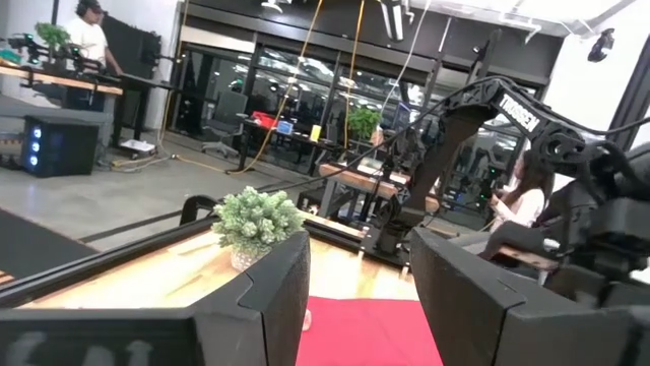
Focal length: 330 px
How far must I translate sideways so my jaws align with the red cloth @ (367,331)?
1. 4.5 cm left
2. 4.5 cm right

2. 4.5 cm right

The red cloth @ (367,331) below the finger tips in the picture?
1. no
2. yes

2. yes

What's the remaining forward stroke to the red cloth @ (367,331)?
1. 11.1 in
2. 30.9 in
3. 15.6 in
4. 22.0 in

1. 11.1 in

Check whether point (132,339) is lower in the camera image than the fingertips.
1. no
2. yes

2. yes

